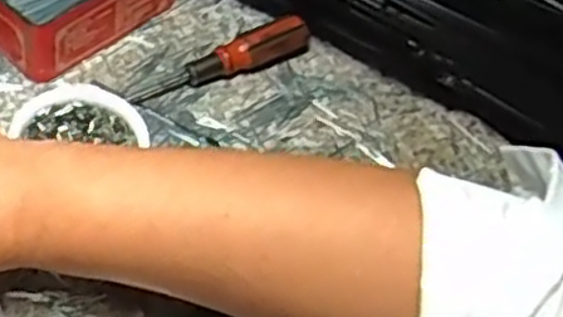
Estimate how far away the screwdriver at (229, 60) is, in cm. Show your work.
Edges: (127, 99), (308, 29)
True size across the view ≈ 11.5 cm
Size in the image = √((308 - 127)² + (99 - 29)²) = 194 px
Focal length ≈ 870 px
Depth = focal length × true size / size in the image = 870 × 11.5 / 194 = 51.6 cm
